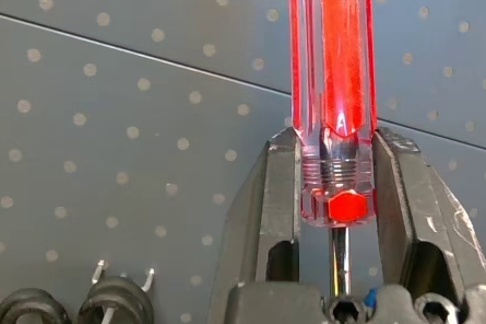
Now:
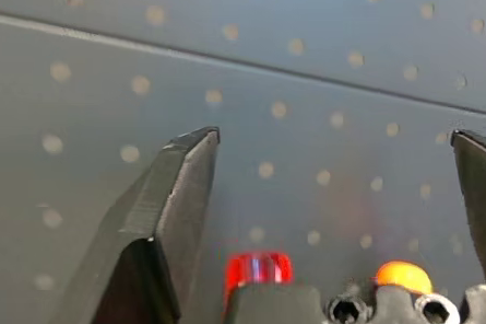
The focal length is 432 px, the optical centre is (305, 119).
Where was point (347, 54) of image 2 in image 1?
[427, 110]
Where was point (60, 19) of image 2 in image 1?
[248, 77]
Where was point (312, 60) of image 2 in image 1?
[402, 113]
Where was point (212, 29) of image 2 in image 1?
hidden
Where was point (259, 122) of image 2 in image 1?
hidden
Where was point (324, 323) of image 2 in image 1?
on the gripper
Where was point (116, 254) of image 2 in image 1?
on the gripper
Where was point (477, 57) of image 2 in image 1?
out of view
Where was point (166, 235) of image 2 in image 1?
on the gripper
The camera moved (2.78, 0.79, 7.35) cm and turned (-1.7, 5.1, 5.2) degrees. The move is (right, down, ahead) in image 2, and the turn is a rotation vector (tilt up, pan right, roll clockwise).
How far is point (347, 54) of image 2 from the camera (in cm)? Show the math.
Same point in image 1: (427, 110)
Lens distortion: small
Corrected for the turn = (427, 110) rotated by (1.7, -5.1, -5.2) degrees = (385, 88)
Parallax in x = 385 − 347 = 38 px
Pixels from centre = 385 − 305 = 80 px
Depth = (focal length × move right − pixels from centre × move ahead) ÷ parallax = (432 × 2.78 − 80 × 7.35) ÷ 38 = (1200.96 − 588) ÷ 38 = 612.96 ÷ 38 = 16.1 cm
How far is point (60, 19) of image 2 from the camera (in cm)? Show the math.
Same point in image 1: (248, 77)
Lens distortion: small
Corrected for the turn = (248, 77) rotated by (1.7, -5.1, -5.2) degrees = (204, 70)
Parallax in x = 204 − 60 = 144 px
Pixels from centre = 204 − 305 = -101 px
Depth = (focal length × move right − pixels from centre × move ahead) ÷ parallax = (432 × 2.78 − (-101) × 7.35) ÷ 144 = (1200.96 − (-742.35)) ÷ 144 = 1943.31 ÷ 144 = 13.5 cm
